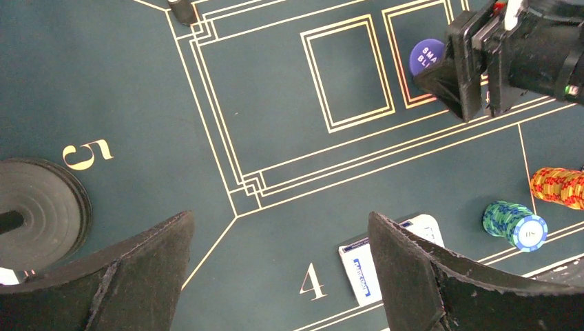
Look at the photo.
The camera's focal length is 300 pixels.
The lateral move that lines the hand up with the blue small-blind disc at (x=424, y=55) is 148 mm right.
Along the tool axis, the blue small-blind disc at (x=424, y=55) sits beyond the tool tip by 224 mm.
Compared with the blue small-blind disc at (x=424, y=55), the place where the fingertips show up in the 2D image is lower.
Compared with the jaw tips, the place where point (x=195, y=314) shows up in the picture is lower.
